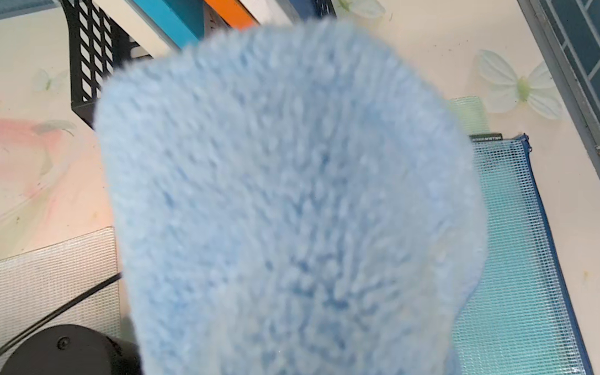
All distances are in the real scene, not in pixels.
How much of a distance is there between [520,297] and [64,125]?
53.8 cm

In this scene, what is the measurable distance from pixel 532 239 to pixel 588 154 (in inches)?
5.24

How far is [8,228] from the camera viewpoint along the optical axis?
0.429 m

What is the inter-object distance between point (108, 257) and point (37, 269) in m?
0.074

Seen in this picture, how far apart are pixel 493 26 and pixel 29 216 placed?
582mm

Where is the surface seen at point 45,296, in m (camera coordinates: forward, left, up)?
(0.391, 0.256, -0.105)

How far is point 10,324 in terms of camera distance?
384mm

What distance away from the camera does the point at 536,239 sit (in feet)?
1.139

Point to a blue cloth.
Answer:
[293, 265]

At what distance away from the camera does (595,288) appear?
32.7 centimetres

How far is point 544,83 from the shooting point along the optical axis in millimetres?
427

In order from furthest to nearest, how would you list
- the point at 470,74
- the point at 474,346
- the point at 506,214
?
the point at 470,74 → the point at 506,214 → the point at 474,346

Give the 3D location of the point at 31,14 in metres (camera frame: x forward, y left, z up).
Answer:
(0.561, 0.359, 0.214)

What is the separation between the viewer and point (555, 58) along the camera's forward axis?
0.470m

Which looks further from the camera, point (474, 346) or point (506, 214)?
point (506, 214)

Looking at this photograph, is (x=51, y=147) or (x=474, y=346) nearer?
(x=474, y=346)

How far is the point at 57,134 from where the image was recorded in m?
0.475

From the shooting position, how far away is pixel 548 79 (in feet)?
1.406
